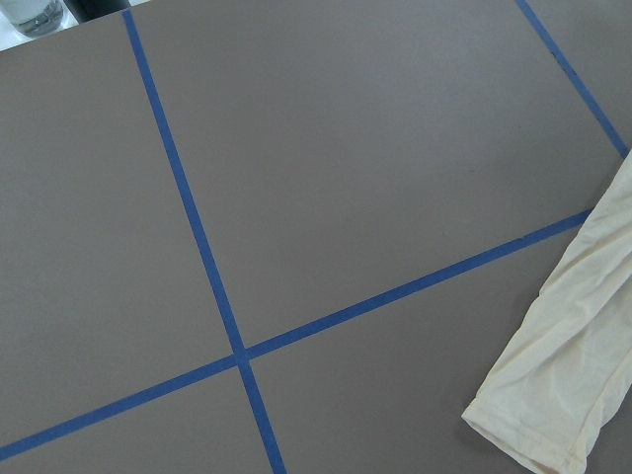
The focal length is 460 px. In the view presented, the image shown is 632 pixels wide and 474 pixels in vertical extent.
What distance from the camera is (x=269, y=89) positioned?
46.8 cm

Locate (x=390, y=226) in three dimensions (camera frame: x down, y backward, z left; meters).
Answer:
(-0.012, -0.419, -0.068)

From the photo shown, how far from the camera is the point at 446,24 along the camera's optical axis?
486 millimetres

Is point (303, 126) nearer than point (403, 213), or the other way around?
point (403, 213)

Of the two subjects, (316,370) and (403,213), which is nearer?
(316,370)

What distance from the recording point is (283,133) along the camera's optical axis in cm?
45.2

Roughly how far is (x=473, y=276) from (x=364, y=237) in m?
0.101

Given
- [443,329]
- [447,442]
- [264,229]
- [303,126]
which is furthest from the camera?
[303,126]

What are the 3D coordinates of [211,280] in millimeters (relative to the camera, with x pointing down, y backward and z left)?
(37, -409, 93)

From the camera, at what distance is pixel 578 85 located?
0.459m

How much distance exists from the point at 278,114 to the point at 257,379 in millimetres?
254

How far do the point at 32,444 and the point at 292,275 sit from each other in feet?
0.830

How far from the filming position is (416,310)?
1.298ft

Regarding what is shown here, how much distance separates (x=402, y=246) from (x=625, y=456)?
9.39 inches

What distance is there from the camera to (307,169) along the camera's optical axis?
0.440 meters

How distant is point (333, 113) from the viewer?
45.8cm

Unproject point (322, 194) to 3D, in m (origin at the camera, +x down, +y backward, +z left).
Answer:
(-0.043, -0.432, -0.006)

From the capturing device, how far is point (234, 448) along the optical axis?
14.42 inches

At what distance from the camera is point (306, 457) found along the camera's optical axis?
363 millimetres

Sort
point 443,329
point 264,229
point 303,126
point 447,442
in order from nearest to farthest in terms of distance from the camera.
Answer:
point 447,442, point 443,329, point 264,229, point 303,126

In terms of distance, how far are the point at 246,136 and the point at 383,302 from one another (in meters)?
0.208

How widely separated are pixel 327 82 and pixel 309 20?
8.1 cm

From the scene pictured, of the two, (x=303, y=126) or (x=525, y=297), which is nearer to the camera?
(x=525, y=297)
